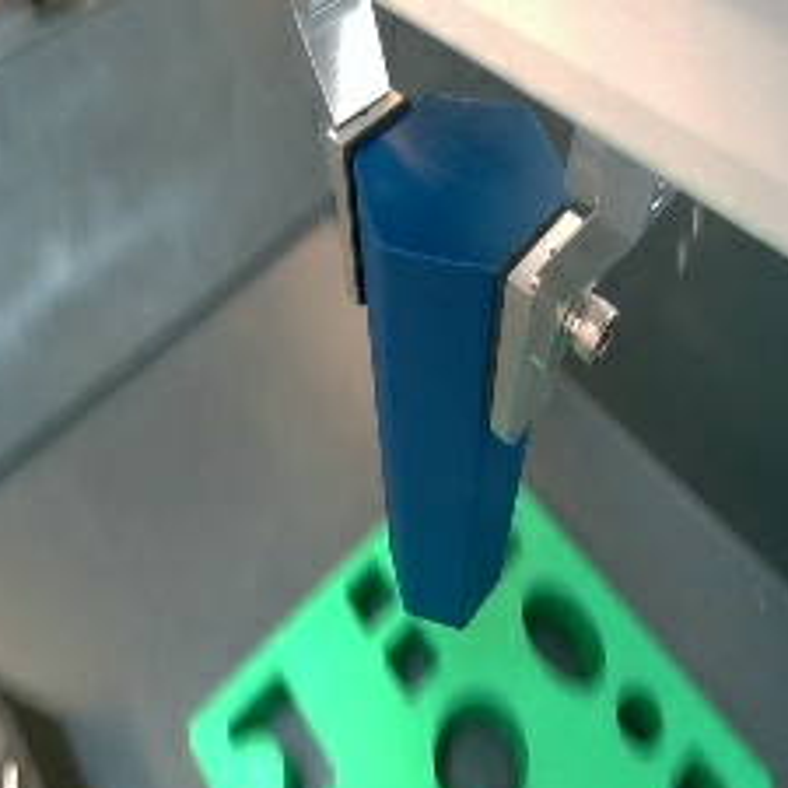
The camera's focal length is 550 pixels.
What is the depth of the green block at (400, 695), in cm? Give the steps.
True size ≈ 28.1 cm
Endpoints: (215, 695), (702, 695)
Size in pixels = 702 - 215 = 487 px
Distance from the camera = focal length * true size / size in pixels = 550 * 28.1 / 487 = 31.7 cm
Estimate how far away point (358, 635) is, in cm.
33.1
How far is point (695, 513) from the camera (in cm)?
41.3
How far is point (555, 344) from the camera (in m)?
0.11
